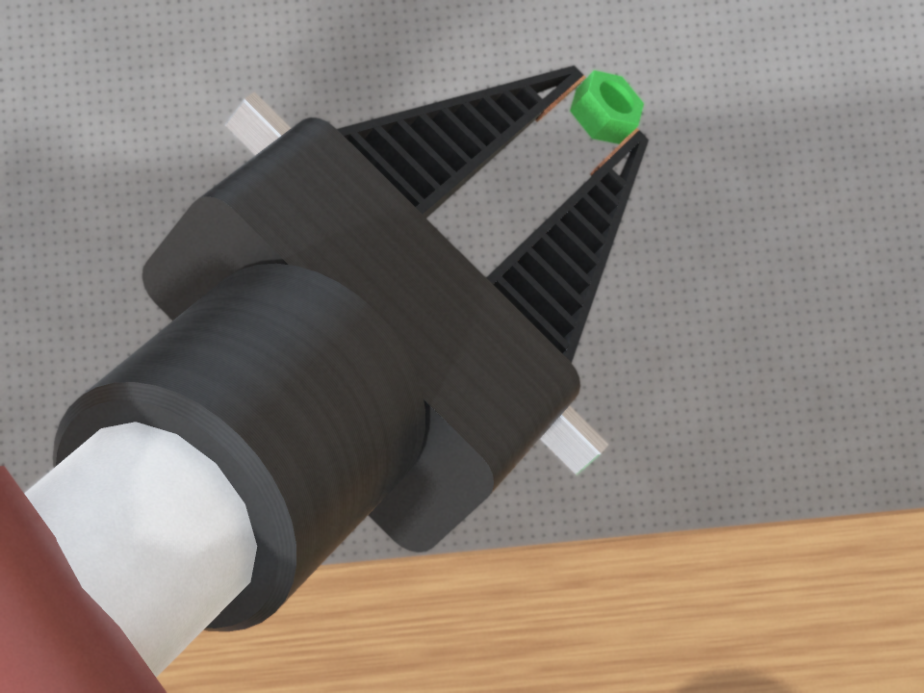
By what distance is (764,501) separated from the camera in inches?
71.30

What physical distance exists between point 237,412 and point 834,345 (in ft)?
4.494

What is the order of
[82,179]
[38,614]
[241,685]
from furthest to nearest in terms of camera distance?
[82,179], [241,685], [38,614]

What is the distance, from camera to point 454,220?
1853mm

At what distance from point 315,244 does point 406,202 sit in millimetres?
37

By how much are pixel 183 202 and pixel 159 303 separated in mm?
1285

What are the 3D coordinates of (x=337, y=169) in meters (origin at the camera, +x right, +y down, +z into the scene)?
(-0.032, -0.045, 0.588)

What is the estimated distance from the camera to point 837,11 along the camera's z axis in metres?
1.881

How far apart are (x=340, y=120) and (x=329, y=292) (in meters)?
1.335

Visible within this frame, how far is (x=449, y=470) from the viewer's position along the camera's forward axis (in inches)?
22.29

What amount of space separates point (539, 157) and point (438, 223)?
99 mm

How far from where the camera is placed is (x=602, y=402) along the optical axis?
5.991 ft

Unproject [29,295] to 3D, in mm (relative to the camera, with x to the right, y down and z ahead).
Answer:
(-348, -41, 1846)

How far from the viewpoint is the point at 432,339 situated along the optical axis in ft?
1.878

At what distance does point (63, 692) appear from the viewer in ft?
1.458

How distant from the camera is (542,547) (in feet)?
2.966

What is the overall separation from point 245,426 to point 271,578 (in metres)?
0.036

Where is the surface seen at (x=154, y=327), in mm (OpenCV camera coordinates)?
(-246, -15, 1841)

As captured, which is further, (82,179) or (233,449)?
(82,179)

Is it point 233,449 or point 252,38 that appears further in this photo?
point 252,38

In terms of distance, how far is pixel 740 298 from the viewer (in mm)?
1840

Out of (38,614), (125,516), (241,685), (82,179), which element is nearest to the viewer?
(38,614)

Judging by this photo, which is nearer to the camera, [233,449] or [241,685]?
[233,449]
